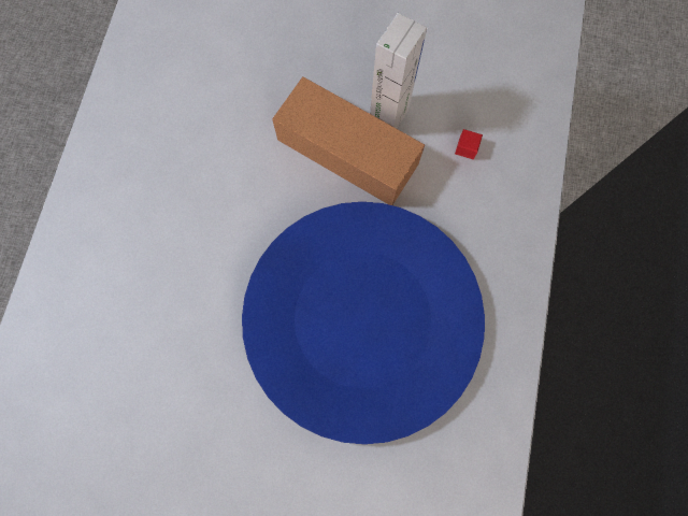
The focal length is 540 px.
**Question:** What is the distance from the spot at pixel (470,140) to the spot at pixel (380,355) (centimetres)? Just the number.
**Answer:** 26

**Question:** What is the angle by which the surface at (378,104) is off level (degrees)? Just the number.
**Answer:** 90

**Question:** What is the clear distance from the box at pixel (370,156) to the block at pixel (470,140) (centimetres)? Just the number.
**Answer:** 4

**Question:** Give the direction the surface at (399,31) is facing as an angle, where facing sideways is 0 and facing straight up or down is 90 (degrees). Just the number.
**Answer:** 90

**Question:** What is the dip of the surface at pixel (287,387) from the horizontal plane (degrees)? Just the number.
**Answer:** 14

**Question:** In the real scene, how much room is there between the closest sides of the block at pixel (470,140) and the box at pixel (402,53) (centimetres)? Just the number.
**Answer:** 7

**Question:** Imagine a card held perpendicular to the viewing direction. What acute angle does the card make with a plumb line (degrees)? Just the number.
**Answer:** 76

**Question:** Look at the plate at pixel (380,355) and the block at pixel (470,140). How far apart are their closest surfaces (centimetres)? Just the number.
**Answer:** 9

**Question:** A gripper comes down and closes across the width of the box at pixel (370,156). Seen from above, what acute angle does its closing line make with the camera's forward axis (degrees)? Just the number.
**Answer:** 32

